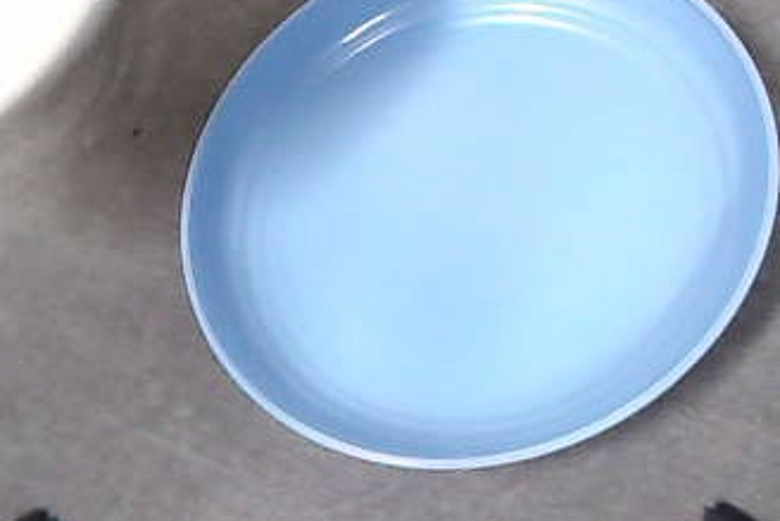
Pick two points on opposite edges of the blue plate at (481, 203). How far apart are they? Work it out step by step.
Physical span ~ 19.6 cm
Edge pixels: (207, 337), (751, 65)
Span in pixels = sqrt((751 - 207)**2 + (337 - 65)**2) = 608 px
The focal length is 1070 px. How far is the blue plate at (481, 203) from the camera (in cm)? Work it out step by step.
Distance = focal length * physical span / span in pixels = 1070 * 19.6 / 608 = 34.5 cm
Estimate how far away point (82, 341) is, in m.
0.400
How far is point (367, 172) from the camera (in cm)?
38.7
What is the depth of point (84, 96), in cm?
44.7
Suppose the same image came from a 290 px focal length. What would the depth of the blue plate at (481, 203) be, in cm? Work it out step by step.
Distance = focal length * physical span / span in pixels = 290 * 19.6 / 608 = 9.3 cm
